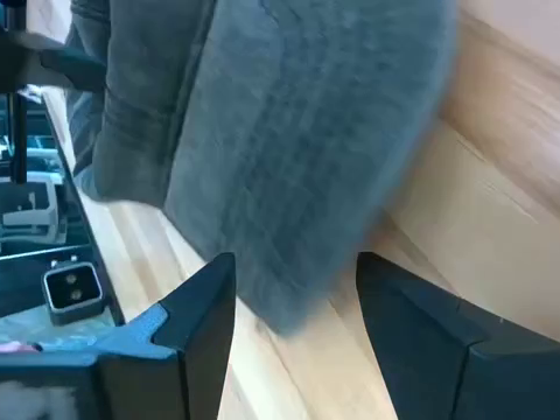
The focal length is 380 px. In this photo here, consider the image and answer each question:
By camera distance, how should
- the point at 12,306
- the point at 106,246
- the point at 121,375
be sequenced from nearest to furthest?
the point at 121,375 → the point at 106,246 → the point at 12,306

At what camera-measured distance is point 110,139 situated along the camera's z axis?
17.4 centimetres

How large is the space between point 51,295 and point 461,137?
1.162 feet

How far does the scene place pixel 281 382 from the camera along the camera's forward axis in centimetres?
17.7

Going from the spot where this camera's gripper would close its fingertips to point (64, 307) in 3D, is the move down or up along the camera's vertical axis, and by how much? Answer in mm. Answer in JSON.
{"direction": "down", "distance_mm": 68}

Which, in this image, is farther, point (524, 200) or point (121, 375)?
point (524, 200)

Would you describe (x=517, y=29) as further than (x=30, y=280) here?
No

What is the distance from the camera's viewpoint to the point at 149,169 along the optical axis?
186mm

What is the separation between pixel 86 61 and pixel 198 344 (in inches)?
6.19

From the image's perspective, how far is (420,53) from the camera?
0.101m

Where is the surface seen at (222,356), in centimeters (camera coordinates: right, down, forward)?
(-1.3, 3.4, 8.7)

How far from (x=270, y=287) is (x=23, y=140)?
70.2 centimetres

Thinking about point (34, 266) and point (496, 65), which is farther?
point (34, 266)

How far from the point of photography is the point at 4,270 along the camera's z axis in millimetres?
2182

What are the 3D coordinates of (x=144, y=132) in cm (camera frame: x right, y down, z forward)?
(-6.3, -3.6, 17.5)

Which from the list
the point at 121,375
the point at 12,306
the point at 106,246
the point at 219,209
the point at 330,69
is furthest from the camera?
the point at 12,306

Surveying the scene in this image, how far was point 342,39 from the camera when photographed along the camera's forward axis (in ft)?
0.379

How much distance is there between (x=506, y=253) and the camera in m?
0.096

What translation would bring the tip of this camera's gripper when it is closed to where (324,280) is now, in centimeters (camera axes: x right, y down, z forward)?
(0.9, 0.7, 2.9)

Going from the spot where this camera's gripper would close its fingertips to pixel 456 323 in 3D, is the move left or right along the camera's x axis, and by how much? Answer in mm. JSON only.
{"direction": "right", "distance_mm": 23}

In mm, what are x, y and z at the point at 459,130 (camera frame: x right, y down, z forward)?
(47, -21, 101)

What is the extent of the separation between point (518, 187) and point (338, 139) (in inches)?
2.05

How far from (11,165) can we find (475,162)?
801mm

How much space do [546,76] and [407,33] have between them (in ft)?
0.115

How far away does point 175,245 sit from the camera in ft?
0.794

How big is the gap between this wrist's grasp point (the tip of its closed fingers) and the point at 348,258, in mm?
27

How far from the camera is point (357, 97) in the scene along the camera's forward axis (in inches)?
4.55
